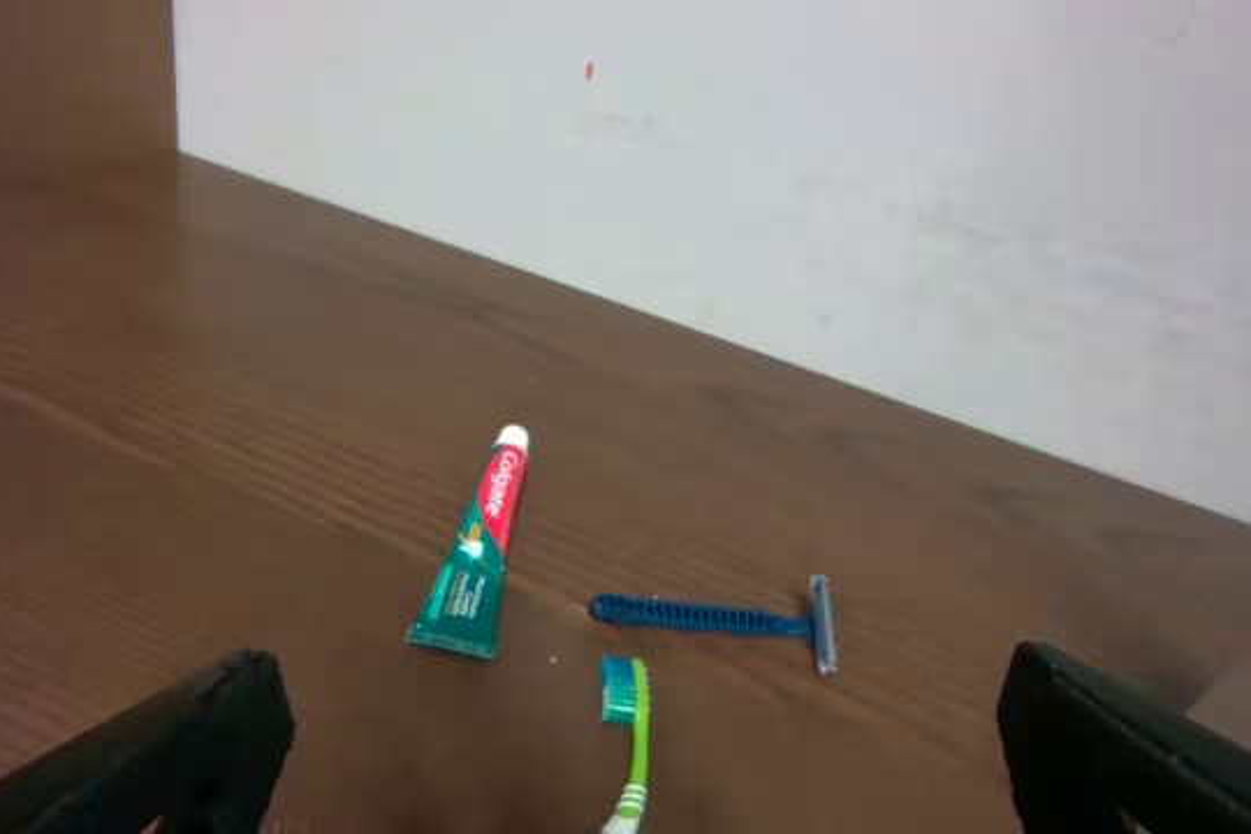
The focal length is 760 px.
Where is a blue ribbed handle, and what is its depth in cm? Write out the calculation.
Pixel: (617, 610)
Opposite edges: (589, 607), (808, 628)
Size in pixels = sqrt((808 - 589)^2 + (628 - 607)^2) = 220 px
Real size: about 10.5 cm
Distance = focal length * real size / size in pixels = 760 * 10.5 / 220 = 36.3 cm
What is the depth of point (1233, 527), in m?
0.578
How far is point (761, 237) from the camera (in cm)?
57.9
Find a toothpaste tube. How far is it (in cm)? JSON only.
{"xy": [452, 626], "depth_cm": 29.6}
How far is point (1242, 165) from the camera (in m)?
0.483
